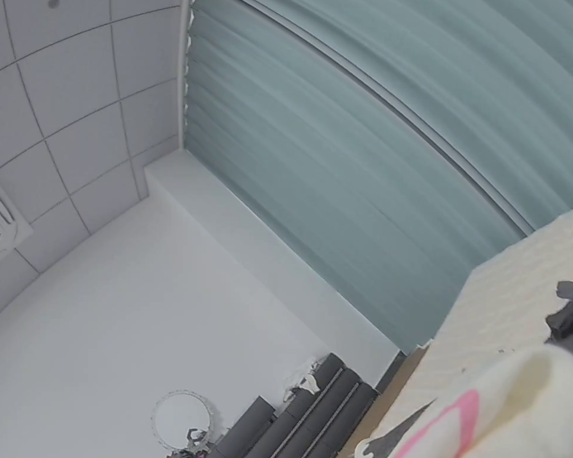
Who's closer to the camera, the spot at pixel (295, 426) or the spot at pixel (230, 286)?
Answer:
spot at pixel (295, 426)
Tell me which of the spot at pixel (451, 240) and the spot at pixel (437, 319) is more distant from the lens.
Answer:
spot at pixel (437, 319)
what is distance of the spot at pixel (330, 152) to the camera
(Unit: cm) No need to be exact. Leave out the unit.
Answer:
186
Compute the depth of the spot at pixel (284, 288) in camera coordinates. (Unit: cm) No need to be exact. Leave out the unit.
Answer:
253
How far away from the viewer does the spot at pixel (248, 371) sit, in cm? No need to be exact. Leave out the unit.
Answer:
238
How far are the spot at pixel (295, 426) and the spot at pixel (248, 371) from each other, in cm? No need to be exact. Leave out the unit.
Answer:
64
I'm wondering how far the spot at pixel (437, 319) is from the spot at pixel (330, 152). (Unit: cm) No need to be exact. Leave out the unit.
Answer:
133
